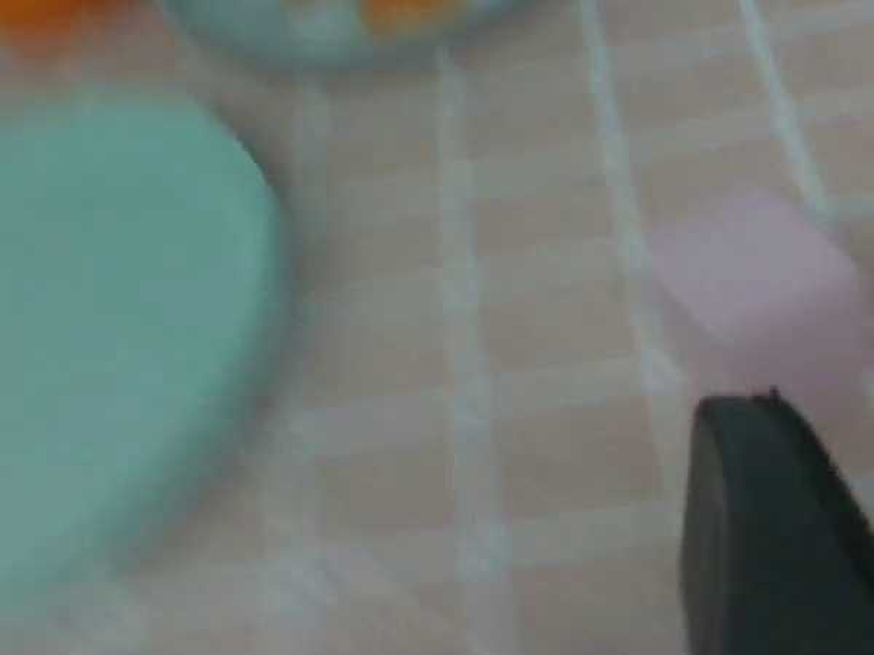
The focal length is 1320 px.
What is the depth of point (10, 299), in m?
0.436
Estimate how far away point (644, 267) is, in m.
0.352
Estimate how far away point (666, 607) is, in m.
0.280
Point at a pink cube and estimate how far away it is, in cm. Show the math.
Pixel: (756, 280)
Endpoints: (667, 331), (860, 279)
Apparent size = sqrt((860 - 667)^2 + (331 - 279)^2) = 200 px
Actual size: about 4.7 cm
Depth = focal length * actual size / apparent size = 1320 * 4.7 / 200 = 31.0 cm
